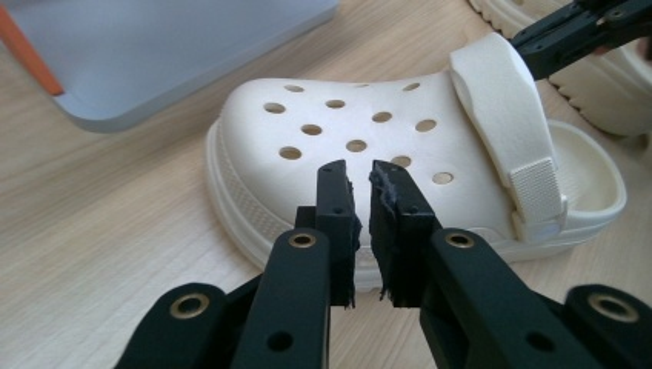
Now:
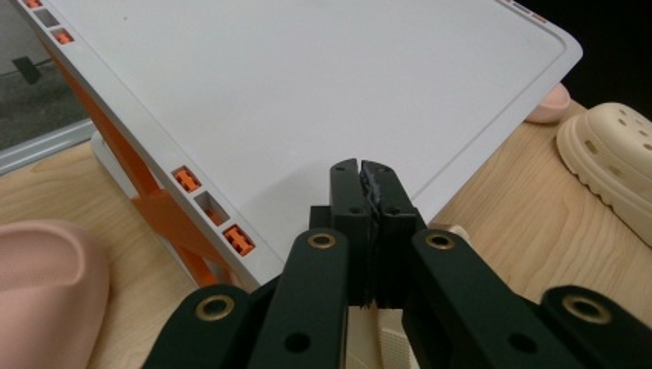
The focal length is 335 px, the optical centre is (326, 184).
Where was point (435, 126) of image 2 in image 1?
out of view
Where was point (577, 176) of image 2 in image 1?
[481, 13]
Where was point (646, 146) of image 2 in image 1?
out of view
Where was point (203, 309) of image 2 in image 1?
on the gripper
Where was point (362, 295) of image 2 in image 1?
on the gripper
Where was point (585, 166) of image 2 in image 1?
out of view
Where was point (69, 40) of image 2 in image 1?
out of view
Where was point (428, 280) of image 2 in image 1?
on the gripper
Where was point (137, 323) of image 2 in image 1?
out of view
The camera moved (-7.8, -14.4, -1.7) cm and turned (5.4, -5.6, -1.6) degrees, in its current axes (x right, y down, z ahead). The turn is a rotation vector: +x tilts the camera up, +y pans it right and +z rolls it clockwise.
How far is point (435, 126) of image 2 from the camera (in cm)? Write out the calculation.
In image 1: out of view, so can't triangulate
Depth ≈ 14.1 cm
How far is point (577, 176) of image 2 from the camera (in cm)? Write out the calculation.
In image 1: (481, 13)
Lens distortion: small
With the camera's turn undone = (481, 13) rotated by (-5.4, 5.6, 1.6) degrees = (519, 48)
Disparity in y = 48 − 176 = -128 px
Pixels from centre = 48 − 184 = -136 px
Depth = (focal length × move down − pixels from centre × move ahead) / disparity = (335 × (-14.4) − (-136) × (-1.7)) / (-128) = (-4824 − 231.2) / (-128) = -5055.2 / (-128) = 39.5 cm
